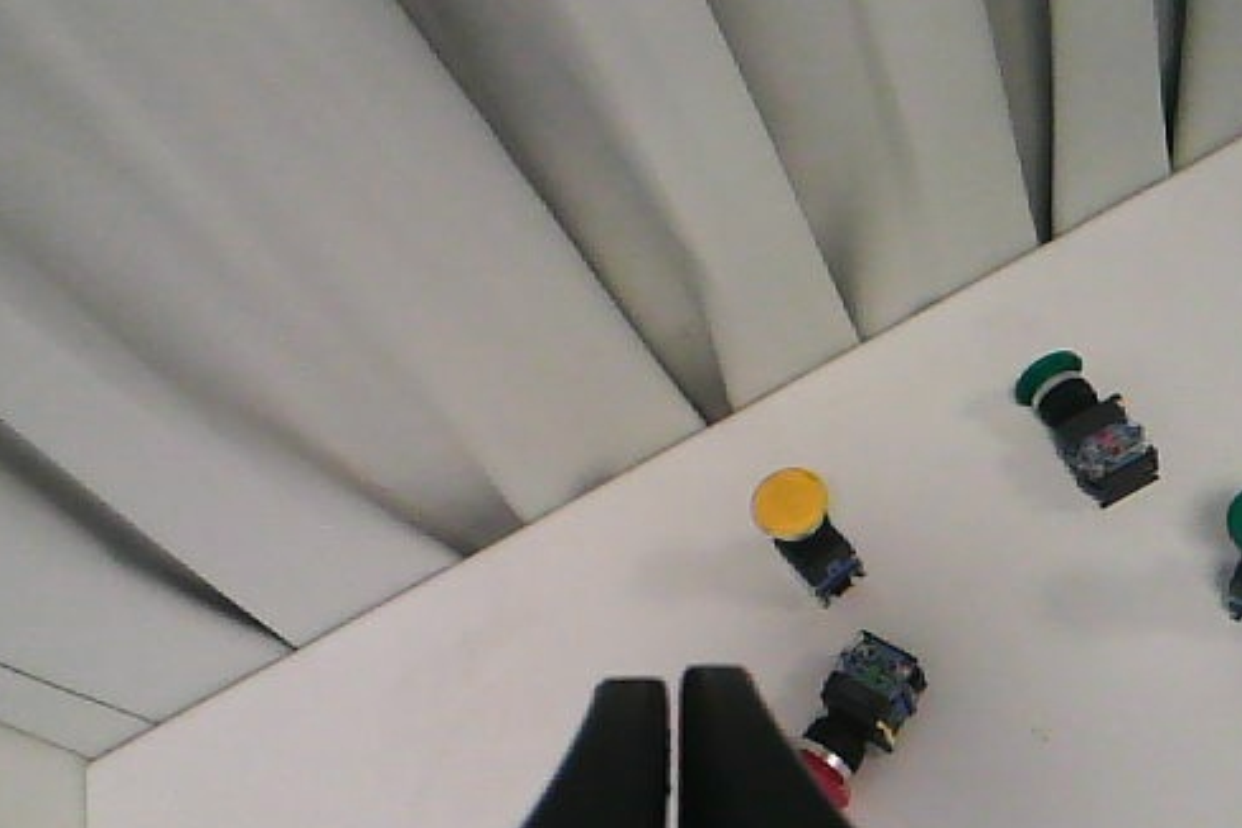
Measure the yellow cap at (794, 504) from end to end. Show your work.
Actual size ≈ 3.7 cm
Edges: (753, 504), (826, 504)
Size in the image = 826 - 753 = 73 px
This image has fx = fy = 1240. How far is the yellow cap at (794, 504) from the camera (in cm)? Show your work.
Depth = focal length * actual size / size in the image = 1240 * 3.7 / 73 = 62.8 cm
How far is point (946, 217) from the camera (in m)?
0.685
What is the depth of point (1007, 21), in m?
0.616
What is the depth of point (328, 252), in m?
0.561
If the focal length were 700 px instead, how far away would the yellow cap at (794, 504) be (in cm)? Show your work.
Depth = focal length * actual size / size in the image = 700 * 3.7 / 73 = 35.5 cm
